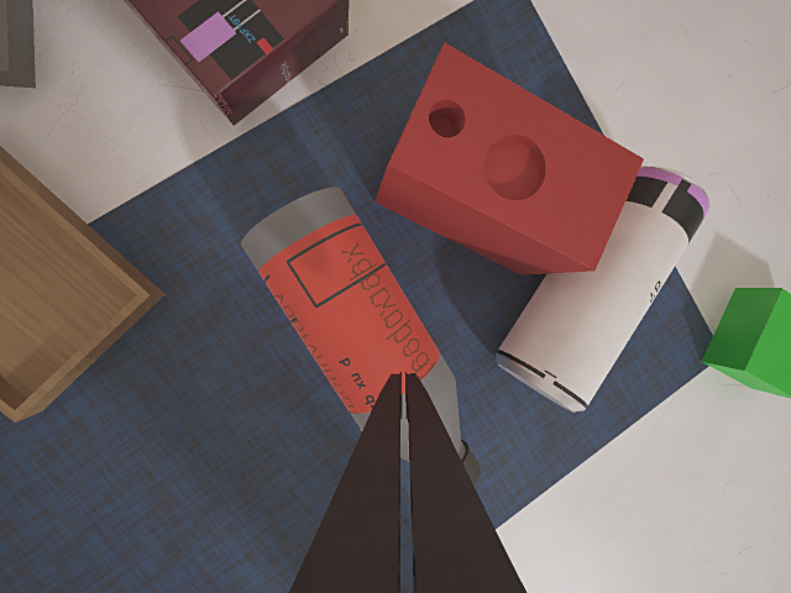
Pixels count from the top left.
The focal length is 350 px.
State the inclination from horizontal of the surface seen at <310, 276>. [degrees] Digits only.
12
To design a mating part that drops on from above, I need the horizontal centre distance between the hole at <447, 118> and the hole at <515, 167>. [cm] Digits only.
3.5
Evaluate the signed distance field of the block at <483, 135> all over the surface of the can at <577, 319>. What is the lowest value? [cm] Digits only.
0.4
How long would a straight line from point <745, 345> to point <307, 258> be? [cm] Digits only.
27.2
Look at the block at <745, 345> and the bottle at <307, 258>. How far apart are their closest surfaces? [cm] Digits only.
17.6
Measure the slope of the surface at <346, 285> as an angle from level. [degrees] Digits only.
10
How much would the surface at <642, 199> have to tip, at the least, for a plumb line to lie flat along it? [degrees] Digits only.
48
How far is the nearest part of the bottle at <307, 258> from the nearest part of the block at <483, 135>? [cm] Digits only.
1.7
